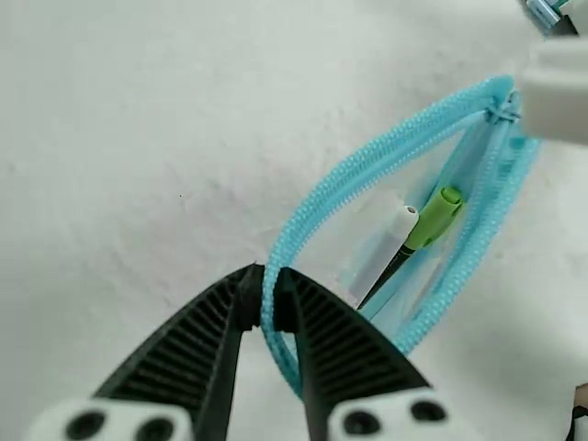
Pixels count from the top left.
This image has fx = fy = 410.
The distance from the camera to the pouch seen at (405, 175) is 300 millimetres.
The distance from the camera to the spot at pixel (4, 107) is 339 millimetres.
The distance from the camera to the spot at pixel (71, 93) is 338 millimetres.
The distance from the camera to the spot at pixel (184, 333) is 99 millimetres.
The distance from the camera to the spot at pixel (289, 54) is 331 millimetres.
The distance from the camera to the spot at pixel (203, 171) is 322 millimetres.
